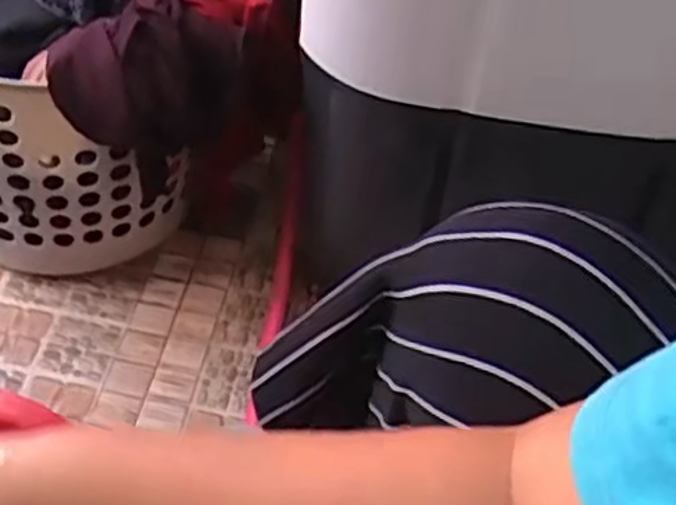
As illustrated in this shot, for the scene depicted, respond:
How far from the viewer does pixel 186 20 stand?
0.784 metres

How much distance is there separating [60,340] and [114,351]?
0.059 metres

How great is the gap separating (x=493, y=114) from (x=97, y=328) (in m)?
0.486

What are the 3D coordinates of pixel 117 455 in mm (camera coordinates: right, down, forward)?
(-90, 82, 366)

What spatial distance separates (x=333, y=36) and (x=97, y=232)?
0.362 meters

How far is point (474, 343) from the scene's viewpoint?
400mm

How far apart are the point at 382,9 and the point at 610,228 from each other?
328 millimetres

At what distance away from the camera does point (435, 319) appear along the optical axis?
415 millimetres

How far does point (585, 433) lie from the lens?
0.328 metres

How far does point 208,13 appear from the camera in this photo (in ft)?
2.578

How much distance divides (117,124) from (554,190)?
0.384 meters

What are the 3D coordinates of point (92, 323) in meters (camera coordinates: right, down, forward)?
(-0.266, 0.075, 0.956)

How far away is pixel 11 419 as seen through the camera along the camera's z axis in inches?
22.24

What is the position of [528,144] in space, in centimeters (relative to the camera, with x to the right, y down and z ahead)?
(16.3, -9.4, 75.8)

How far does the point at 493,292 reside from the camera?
0.394m

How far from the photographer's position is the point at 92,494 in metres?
0.361

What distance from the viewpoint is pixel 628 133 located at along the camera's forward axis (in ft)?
2.447
